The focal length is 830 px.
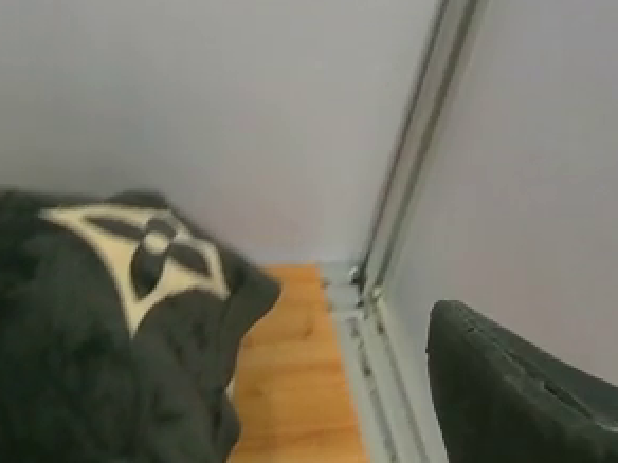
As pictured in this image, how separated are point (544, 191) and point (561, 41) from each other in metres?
0.103

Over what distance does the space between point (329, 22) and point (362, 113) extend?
0.104 meters

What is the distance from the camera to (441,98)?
723mm

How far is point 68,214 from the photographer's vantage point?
556mm

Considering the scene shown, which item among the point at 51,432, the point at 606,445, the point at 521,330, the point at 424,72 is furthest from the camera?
the point at 424,72

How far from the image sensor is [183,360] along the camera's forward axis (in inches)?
21.35

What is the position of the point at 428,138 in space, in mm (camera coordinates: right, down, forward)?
(106, -84, 754)

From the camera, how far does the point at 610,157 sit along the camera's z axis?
0.515m

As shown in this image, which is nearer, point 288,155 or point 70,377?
point 70,377

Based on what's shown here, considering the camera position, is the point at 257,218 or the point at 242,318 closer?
the point at 242,318

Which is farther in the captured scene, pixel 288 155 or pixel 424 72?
pixel 288 155

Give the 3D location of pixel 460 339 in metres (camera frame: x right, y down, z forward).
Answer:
(0.024, 0.017, 0.135)

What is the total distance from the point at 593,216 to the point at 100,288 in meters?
0.313

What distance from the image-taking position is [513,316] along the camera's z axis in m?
0.642

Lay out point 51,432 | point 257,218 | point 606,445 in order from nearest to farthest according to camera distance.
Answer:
point 606,445
point 51,432
point 257,218

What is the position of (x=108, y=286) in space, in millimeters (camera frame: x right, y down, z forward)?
(-129, 35, 521)

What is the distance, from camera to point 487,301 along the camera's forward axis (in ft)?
2.225

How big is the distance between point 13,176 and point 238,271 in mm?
237

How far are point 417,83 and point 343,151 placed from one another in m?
0.096

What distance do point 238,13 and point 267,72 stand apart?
64mm

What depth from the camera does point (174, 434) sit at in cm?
50.2

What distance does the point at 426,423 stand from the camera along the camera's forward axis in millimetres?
759

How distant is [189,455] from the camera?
1.659ft
